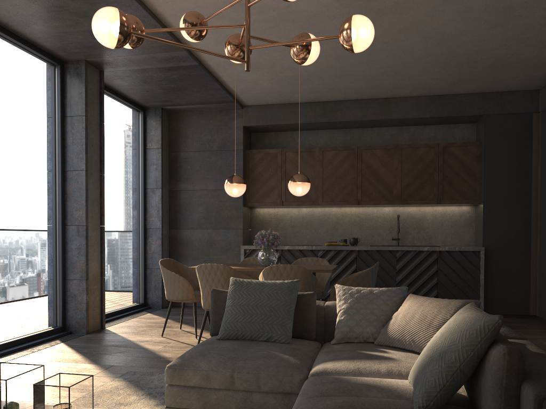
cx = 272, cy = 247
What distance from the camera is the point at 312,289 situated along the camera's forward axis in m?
4.33

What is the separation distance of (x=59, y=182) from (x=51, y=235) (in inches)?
23.1

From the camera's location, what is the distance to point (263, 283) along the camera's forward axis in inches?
132

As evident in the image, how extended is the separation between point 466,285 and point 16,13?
234 inches

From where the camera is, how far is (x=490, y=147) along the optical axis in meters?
6.37

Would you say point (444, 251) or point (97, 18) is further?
point (444, 251)

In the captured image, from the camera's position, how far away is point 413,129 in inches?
278

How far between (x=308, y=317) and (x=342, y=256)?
3.51 metres

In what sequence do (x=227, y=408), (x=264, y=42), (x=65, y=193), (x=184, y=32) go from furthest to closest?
(x=65, y=193)
(x=264, y=42)
(x=184, y=32)
(x=227, y=408)

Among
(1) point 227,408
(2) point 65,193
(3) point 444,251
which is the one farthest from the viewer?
(3) point 444,251

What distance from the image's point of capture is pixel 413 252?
21.5 feet

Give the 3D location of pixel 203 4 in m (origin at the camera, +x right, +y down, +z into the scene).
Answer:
(-0.59, -2.07, 4.00)

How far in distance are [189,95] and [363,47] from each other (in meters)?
4.32

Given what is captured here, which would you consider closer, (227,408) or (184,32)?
(227,408)

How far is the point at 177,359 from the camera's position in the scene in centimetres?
283

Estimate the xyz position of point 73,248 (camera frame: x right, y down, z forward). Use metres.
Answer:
(-2.20, 0.01, 5.19)

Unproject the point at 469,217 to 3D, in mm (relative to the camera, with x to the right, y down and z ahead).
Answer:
(2888, -450, 6920)

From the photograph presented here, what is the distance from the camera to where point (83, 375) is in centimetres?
184

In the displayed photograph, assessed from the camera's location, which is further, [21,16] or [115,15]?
[21,16]

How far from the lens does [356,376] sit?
2.54 metres

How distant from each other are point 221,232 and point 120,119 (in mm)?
2143

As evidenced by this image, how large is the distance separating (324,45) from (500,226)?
136 inches

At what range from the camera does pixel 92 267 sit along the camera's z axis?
5.34 m
